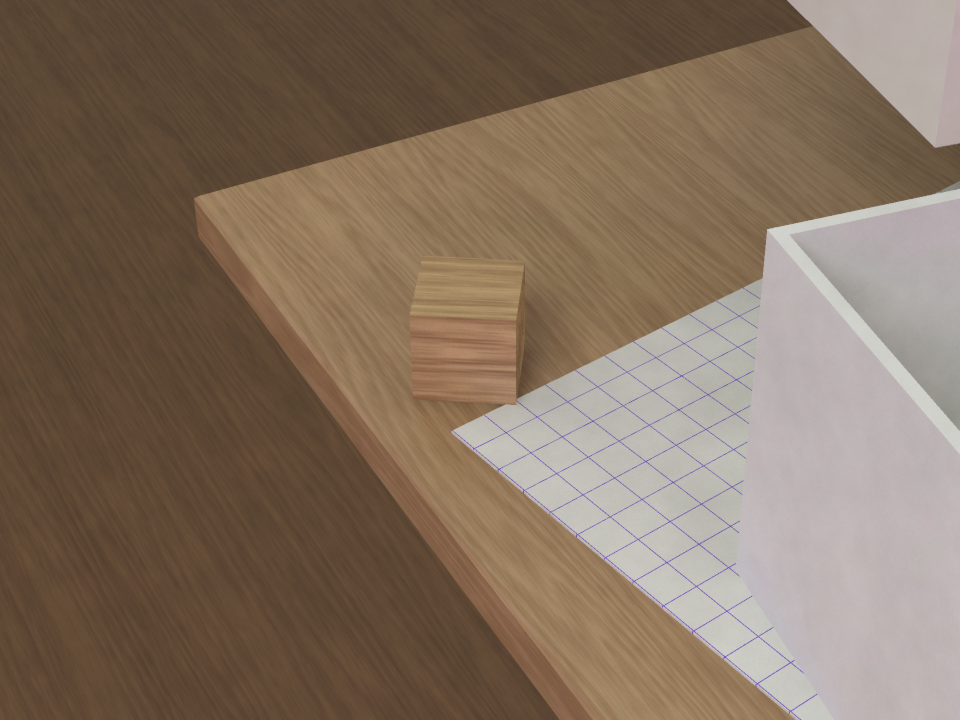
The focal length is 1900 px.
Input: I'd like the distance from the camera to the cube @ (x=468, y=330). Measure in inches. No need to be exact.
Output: 34 inches
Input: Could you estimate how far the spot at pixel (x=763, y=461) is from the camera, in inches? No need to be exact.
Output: 29 inches
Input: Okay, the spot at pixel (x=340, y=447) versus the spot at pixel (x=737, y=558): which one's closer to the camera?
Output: the spot at pixel (x=737, y=558)
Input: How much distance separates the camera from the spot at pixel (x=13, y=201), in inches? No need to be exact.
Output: 90 inches
